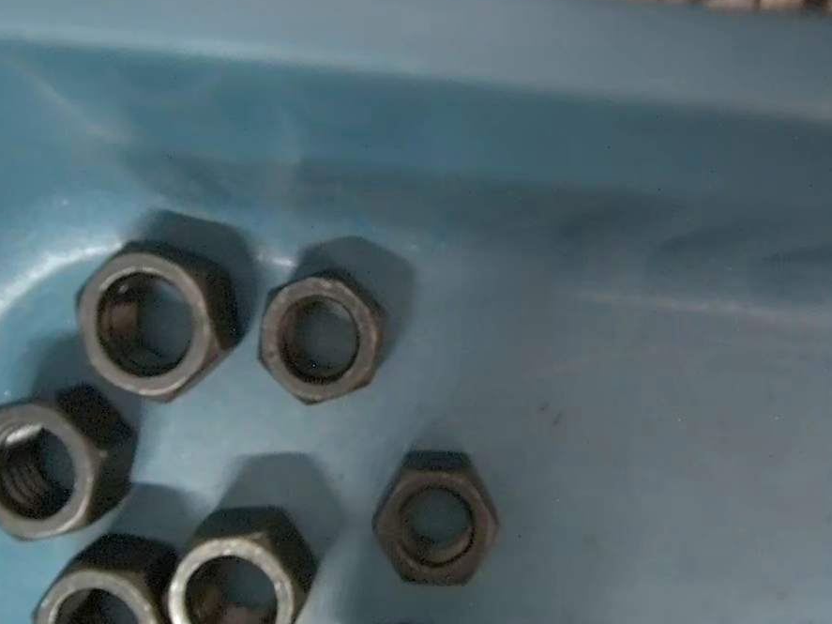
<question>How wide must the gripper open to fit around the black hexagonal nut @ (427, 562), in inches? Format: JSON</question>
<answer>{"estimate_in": 0.7}</answer>
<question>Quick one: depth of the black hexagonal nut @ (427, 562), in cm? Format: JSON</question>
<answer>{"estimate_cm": 10.1}</answer>
